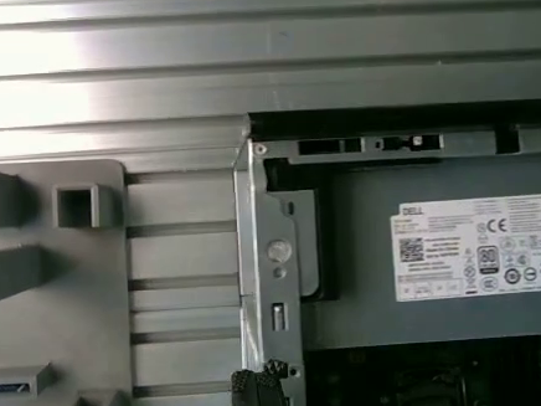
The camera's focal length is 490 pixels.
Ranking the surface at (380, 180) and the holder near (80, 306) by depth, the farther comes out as the holder near (80, 306).
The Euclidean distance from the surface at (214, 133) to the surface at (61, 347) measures nineteen centimetres.
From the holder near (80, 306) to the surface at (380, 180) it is twenty-four centimetres.
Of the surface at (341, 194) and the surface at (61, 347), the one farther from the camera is the surface at (61, 347).
